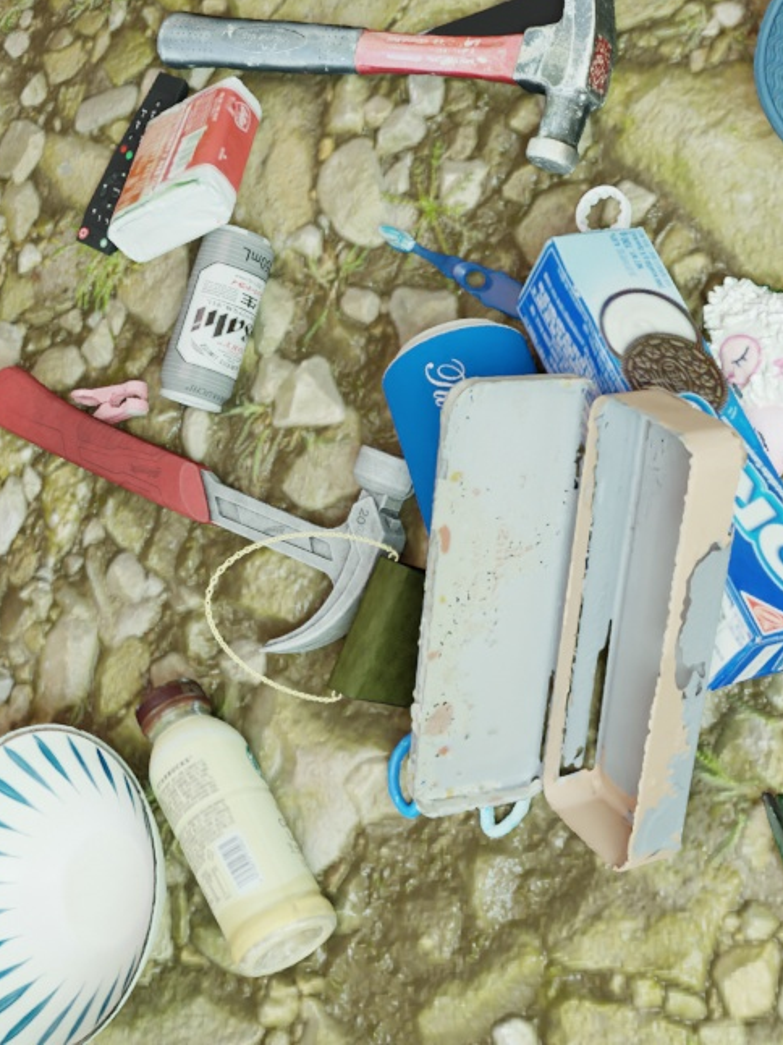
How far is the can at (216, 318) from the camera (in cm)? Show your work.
Opposite edges: (242, 228), (189, 407)
Physical span across the line of sight ≈ 11.1 cm
Span in the image = √((242 - 189)² + (407 - 228)²) = 187 px
Focal length ≈ 1480 px
Distance from the camera = focal length · physical span / span in the image = 1480 · 11.1 / 187 = 87.9 cm
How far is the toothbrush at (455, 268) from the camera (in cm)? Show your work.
Opposite edges: (385, 241), (519, 297)
Physical span across the line of sight ≈ 8.1 cm
Span in the image = √((519 - 385)² + (297 - 241)²) = 145 px
Distance from the camera = focal length · physical span / span in the image = 1480 · 8.1 / 145 = 82.7 cm
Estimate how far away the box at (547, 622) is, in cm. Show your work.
Opposite edges: (562, 374), (490, 835)
Physical span across the line of sight ≈ 20.5 cm
Span in the image = √((562 - 490)² + (835 - 374)²) = 467 px
Distance from the camera = focal length · physical span / span in the image = 1480 · 20.5 / 467 = 65.0 cm
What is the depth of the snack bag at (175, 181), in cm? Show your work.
Opposite edges: (220, 81), (154, 259)
Physical span across the line of sight ≈ 11.5 cm
Span in the image = √((220 - 154)² + (259 - 81)²) = 190 px
Distance from the camera = focal length · physical span / span in the image = 1480 · 11.5 / 190 = 89.6 cm
